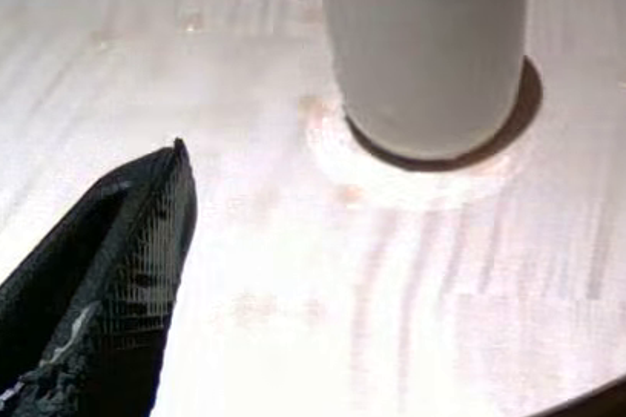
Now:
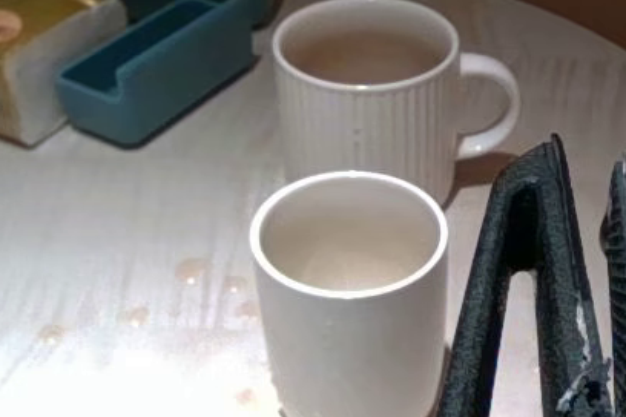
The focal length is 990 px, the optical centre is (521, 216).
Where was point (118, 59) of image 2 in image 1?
out of view
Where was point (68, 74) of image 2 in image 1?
out of view
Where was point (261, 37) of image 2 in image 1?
out of view
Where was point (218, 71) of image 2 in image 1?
out of view
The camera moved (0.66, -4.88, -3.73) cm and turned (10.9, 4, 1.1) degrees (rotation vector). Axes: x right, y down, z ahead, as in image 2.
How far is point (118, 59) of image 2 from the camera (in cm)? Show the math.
Same point in image 1: out of view, so can't triangulate
Estimated depth ≈ 60.8 cm
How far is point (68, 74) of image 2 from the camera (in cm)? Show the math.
Same point in image 1: out of view, so can't triangulate
Estimated depth ≈ 57.5 cm
